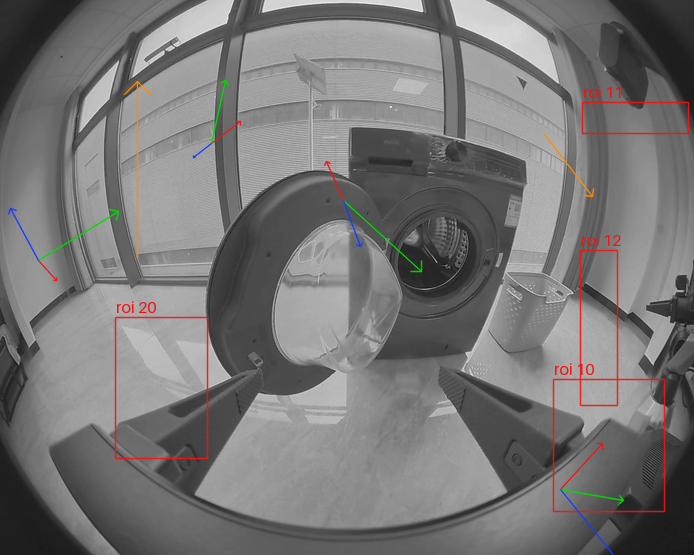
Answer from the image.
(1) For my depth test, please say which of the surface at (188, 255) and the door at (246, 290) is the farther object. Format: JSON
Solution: {"result": "surface at (188, 255)"}
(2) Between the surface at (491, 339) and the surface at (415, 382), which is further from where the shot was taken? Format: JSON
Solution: {"result": "surface at (491, 339)"}
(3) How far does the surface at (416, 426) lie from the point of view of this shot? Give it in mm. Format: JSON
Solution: {"result_mm": 495}
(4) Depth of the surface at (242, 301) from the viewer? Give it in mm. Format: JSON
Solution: {"result_mm": 211}
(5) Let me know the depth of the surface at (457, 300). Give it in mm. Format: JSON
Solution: {"result_mm": 626}
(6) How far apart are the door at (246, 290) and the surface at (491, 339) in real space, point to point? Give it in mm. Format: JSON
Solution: {"result_mm": 1140}
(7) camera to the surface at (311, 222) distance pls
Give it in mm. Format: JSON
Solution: {"result_mm": 265}
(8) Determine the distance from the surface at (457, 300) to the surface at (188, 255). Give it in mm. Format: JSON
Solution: {"result_mm": 1915}
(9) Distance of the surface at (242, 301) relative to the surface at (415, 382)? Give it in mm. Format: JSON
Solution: {"result_mm": 711}
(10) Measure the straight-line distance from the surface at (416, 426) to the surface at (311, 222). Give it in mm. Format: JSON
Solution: {"result_mm": 679}
